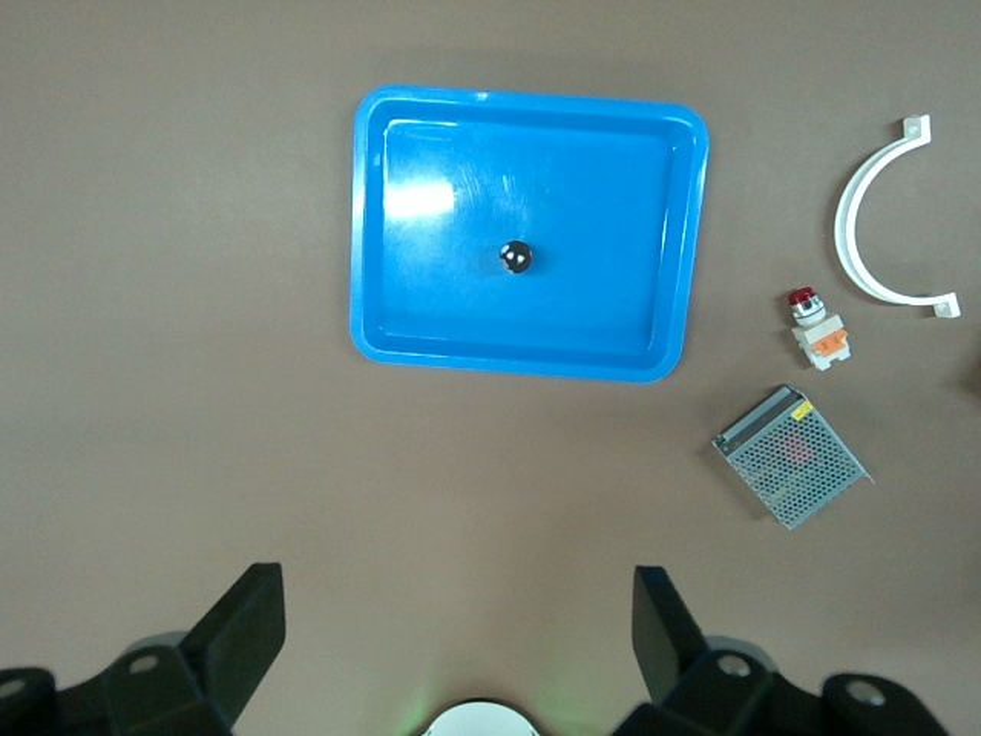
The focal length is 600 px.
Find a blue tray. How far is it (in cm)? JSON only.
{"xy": [580, 187], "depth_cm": 58.8}
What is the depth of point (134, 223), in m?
0.604
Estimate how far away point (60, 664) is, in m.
0.722
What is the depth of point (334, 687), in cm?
71.9
